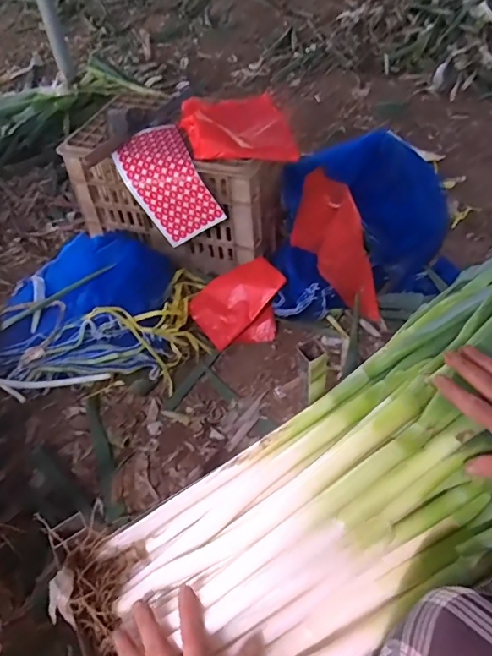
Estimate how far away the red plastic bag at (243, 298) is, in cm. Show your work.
Endpoints: (196, 325), (285, 278)
Actual span ≈ 22.9 cm
Span in pixels = √((285 − 196)² + (325 − 278)²) = 101 px
Focal length ≈ 470 px
Depth = focal length × actual span ÷ span in pixels = 470 × 22.9 ÷ 101 = 106.6 cm
